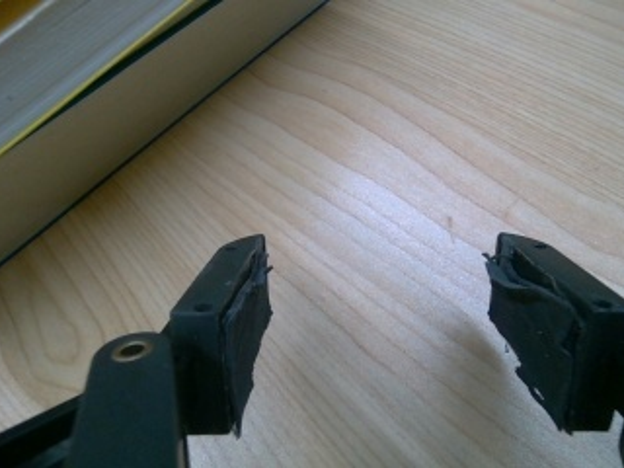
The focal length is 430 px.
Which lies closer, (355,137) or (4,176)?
(4,176)

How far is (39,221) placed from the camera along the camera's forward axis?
0.148 meters

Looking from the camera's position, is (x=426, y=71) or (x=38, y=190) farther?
(x=426, y=71)

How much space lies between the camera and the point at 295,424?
0.106m

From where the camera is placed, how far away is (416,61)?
0.560 ft

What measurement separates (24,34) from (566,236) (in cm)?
14.3

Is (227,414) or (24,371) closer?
(227,414)

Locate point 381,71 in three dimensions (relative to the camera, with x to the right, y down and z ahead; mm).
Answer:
(28, -66, 170)

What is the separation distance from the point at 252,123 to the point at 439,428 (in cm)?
12.2

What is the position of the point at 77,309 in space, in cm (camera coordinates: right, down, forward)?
(-7.0, 2.3, 13.3)

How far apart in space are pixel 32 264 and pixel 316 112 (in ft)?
0.361

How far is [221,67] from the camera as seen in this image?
17.2 centimetres

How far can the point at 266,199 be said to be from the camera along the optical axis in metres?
0.144

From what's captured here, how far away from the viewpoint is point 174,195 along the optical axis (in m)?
0.151

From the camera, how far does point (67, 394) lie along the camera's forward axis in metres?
0.119

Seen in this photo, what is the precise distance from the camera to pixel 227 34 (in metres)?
0.165

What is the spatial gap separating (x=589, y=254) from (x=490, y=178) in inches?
1.48

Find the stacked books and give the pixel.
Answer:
(49, 108)
